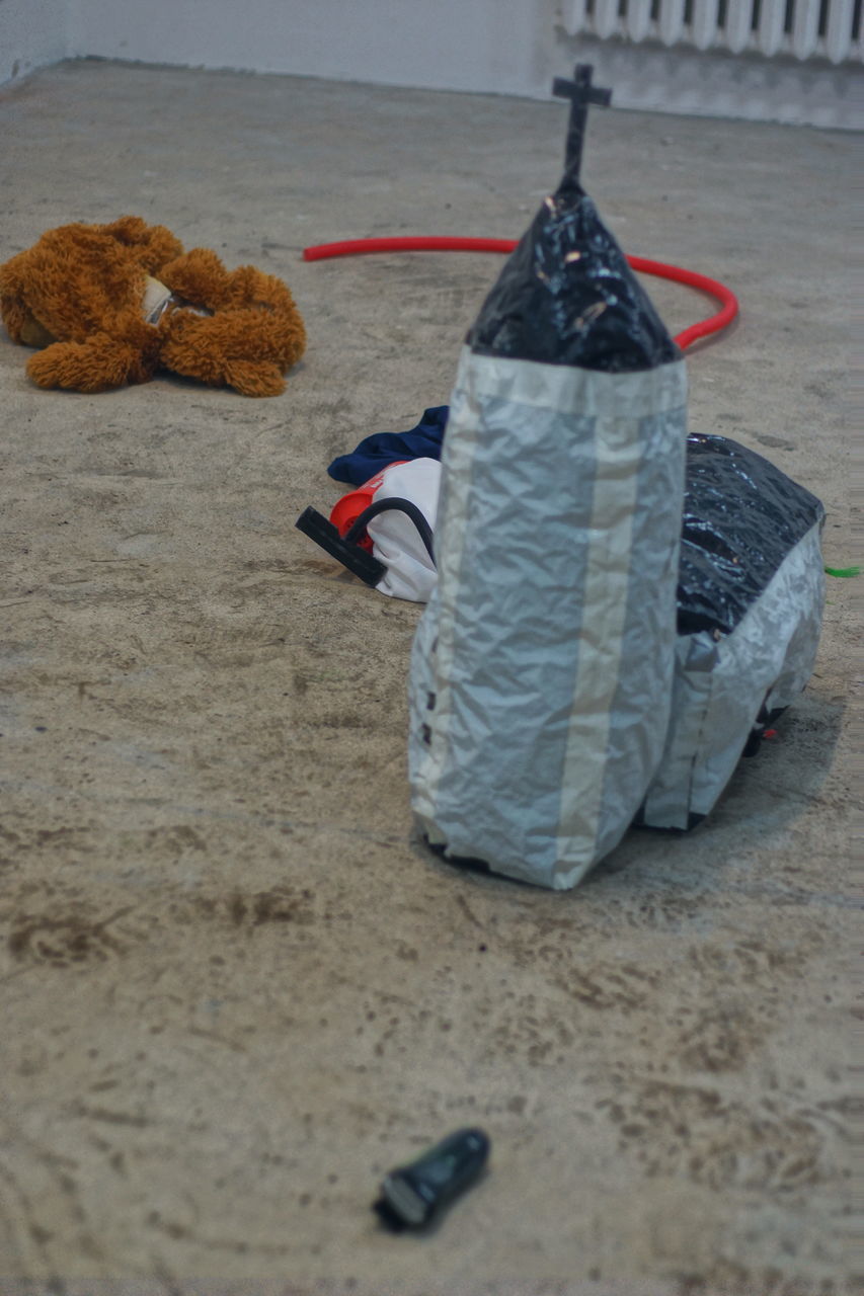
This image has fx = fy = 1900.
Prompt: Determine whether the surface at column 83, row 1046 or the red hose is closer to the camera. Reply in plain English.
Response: That's the surface at column 83, row 1046.

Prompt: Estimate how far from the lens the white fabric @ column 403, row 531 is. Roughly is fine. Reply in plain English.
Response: 2.2 m from the camera.

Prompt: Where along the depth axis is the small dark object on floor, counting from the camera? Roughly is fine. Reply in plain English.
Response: The depth is 1.4 m.

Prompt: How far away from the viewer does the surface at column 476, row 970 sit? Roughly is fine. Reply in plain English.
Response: About 1.6 m.

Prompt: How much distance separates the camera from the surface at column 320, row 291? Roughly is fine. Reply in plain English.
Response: Depth: 3.2 m.

